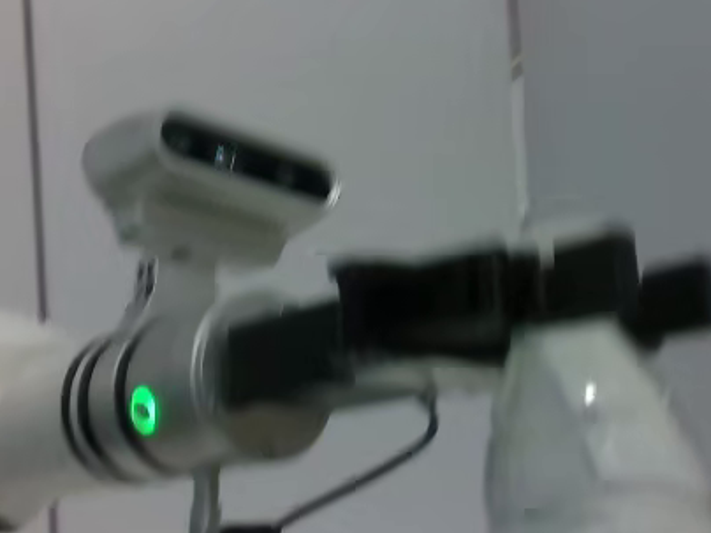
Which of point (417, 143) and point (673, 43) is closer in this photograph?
point (673, 43)

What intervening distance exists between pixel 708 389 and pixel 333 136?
0.354 m

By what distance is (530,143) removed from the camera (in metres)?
0.910

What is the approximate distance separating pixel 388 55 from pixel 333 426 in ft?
1.013

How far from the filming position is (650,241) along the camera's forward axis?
76.2 centimetres

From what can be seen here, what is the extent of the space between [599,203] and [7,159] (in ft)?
1.444

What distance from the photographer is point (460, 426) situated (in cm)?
90.1

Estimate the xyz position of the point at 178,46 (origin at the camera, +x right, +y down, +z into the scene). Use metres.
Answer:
(-0.135, -0.169, 0.826)

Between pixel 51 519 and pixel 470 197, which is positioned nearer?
pixel 51 519

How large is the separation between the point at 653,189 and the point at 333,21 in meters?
0.296

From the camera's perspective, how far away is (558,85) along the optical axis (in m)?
0.863

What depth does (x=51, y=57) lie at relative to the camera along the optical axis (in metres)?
0.795

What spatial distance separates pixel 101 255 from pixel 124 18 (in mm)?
180

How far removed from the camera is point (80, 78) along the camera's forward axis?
801 millimetres

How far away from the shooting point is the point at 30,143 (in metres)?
0.789

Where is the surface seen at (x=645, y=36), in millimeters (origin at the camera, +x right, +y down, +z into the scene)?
(208, -166, 754)

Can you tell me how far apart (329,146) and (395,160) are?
0.189 ft

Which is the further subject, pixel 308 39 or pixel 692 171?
pixel 308 39

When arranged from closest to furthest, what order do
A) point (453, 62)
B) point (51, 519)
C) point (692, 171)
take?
point (692, 171) < point (51, 519) < point (453, 62)

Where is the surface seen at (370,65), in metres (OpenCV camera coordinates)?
(0.012, -0.166, 0.877)

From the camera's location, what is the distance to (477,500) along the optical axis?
908 mm

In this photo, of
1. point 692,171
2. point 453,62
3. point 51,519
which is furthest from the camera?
point 453,62

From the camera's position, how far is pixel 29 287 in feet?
2.591
